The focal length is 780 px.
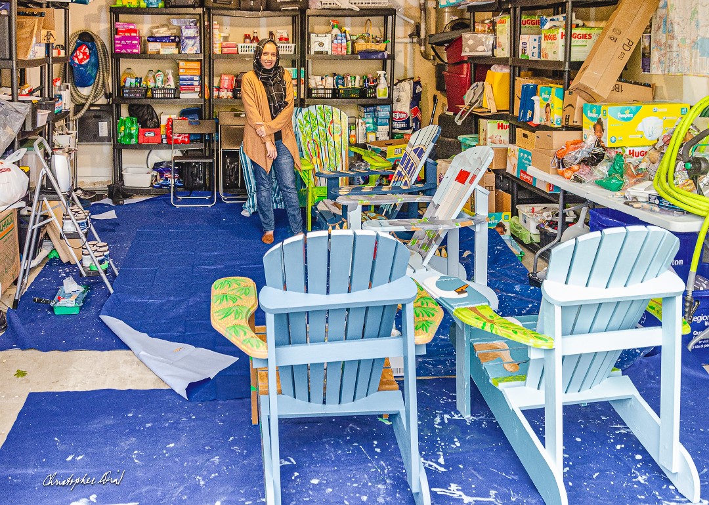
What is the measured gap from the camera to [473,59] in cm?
654

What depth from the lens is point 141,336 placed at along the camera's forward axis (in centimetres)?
405

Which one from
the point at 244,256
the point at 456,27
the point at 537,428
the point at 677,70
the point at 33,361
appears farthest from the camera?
the point at 456,27

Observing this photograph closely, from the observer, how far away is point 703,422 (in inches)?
122

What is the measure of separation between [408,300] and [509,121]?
12.2 ft

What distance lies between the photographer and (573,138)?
188 inches

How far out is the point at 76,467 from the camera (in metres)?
2.80

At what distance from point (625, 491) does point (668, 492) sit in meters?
0.14

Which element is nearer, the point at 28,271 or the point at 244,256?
the point at 28,271

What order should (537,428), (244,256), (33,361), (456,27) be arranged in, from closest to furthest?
(537,428) < (33,361) < (244,256) < (456,27)

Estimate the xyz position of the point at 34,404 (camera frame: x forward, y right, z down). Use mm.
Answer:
(3258, -1344, 641)

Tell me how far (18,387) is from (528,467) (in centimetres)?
222

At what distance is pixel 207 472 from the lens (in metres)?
2.77

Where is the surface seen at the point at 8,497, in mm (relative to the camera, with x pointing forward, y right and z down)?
(2604, -1162, 823)

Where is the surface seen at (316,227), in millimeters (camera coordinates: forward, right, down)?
(6434, -313, -210)

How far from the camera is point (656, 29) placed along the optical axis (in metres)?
4.59

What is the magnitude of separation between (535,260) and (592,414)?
5.41ft

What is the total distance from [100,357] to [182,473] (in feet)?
4.07

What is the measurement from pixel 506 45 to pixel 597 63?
140cm

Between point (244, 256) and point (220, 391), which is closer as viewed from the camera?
point (220, 391)

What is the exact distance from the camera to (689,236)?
3.88m

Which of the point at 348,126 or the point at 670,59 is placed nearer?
the point at 670,59

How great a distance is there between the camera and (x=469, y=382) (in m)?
3.11
